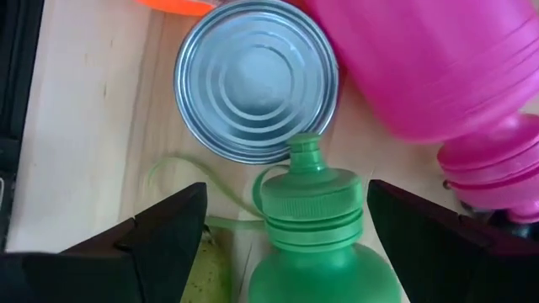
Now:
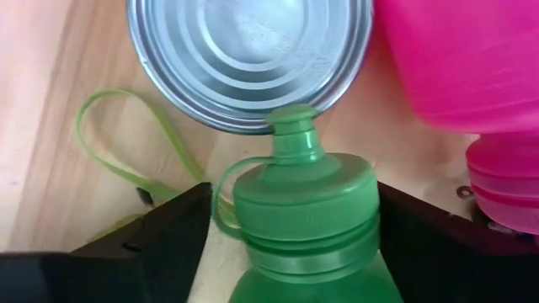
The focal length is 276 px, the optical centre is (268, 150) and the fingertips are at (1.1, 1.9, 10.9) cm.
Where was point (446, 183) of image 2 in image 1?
[435, 179]
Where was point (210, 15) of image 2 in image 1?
[228, 88]
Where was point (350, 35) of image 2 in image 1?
[325, 84]
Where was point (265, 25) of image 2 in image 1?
[265, 88]
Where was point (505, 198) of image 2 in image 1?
[473, 185]
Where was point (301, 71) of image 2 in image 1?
[296, 113]
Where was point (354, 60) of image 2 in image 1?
[331, 100]
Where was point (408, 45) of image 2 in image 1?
[370, 87]
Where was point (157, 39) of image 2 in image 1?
[195, 109]
